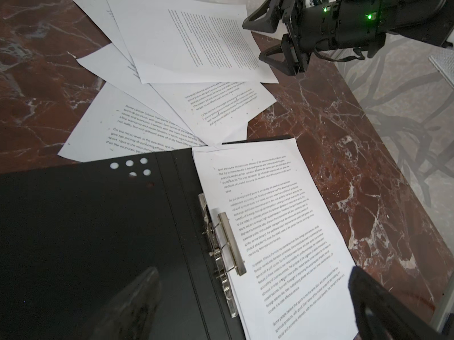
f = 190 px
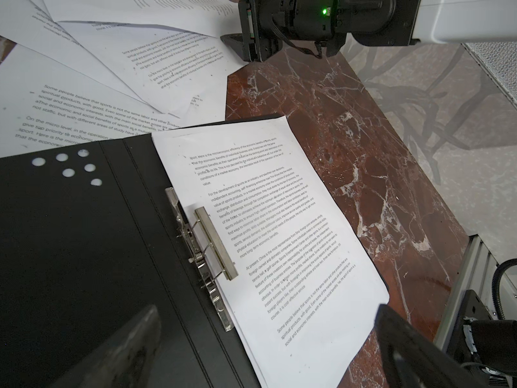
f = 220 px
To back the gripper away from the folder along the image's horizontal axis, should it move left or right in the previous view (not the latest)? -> right
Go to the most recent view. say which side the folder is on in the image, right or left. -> left
